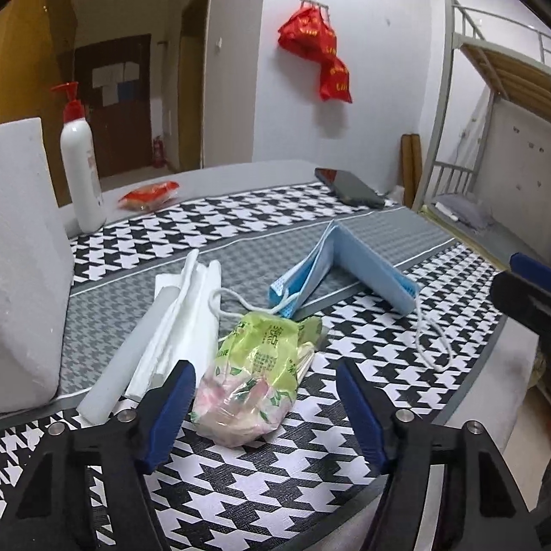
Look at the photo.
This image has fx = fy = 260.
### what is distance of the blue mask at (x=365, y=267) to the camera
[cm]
20.1 centimeters

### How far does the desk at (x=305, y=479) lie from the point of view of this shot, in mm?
107 millimeters

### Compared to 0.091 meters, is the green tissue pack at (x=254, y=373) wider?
No

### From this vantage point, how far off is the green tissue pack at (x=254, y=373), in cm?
12.1 centimeters

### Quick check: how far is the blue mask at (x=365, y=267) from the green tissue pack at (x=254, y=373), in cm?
13.2 centimeters

